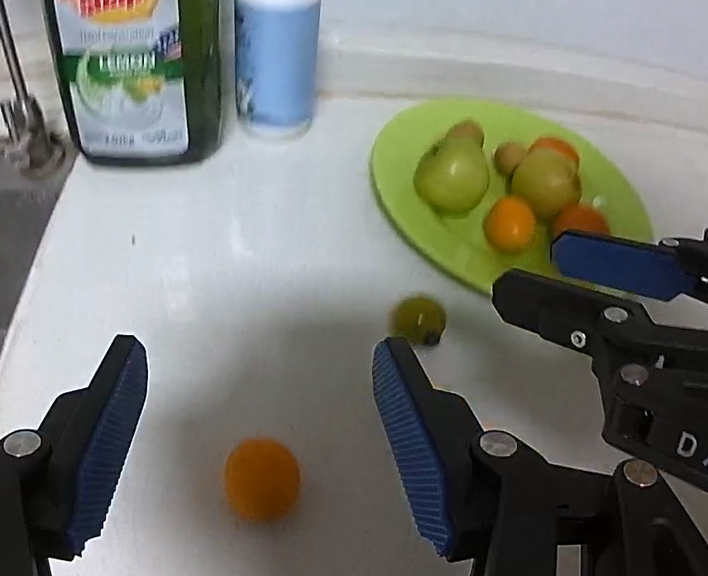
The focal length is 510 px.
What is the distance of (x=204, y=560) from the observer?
187 mm

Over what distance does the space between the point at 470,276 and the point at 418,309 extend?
1.81 inches

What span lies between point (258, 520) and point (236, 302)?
12.5 cm

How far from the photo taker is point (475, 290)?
30.4 cm

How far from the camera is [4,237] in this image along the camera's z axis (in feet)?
1.16

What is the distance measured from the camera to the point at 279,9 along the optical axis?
284mm

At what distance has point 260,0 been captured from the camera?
0.28m

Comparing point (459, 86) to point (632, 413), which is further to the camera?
point (459, 86)

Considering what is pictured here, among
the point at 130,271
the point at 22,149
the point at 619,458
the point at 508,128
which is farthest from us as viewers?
the point at 508,128

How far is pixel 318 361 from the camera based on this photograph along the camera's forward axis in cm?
25.9

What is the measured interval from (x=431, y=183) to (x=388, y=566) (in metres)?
0.22

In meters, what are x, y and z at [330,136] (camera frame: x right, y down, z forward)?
(-0.017, -0.117, 0.385)

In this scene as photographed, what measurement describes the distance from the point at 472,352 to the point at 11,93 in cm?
43.4

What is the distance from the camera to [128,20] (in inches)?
9.39

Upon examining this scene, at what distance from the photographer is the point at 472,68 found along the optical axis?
1.401ft

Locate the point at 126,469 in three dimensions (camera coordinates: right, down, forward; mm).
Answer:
(-98, 86, 204)

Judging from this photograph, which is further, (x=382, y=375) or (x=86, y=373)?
(x=86, y=373)

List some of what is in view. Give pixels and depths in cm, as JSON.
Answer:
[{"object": "white countertop", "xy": [184, 252], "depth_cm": 29.0}, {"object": "small orange", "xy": [262, 481], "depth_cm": 18.8}]
